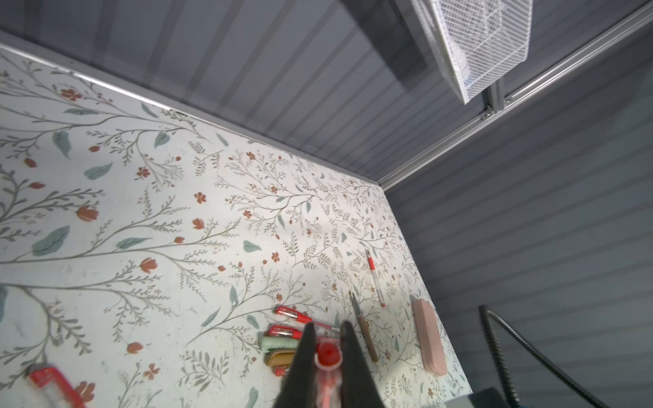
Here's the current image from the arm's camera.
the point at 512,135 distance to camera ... 29 inches
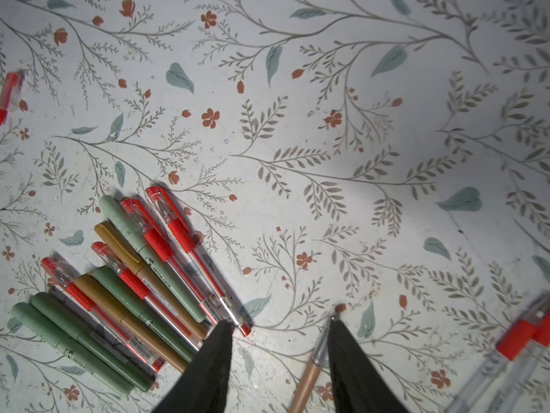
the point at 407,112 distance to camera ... 7 inches
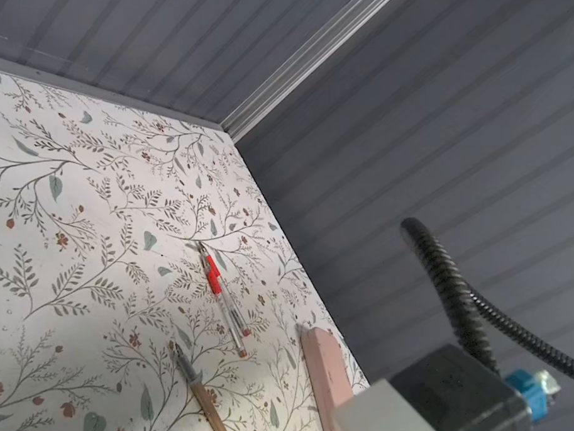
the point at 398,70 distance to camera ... 32 inches
